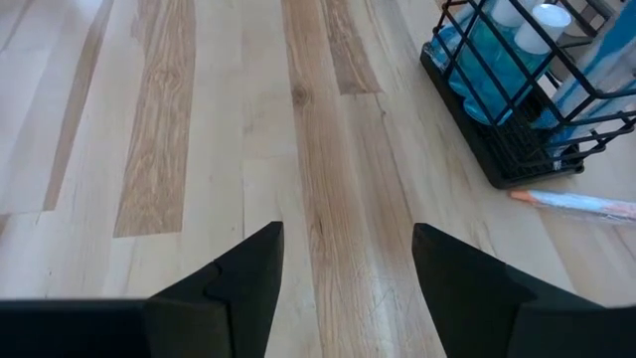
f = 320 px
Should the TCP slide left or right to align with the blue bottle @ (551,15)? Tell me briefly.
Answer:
Hmm, right.
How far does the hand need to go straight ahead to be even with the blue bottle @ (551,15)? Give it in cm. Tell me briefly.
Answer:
About 12.0 centimetres along the axis.
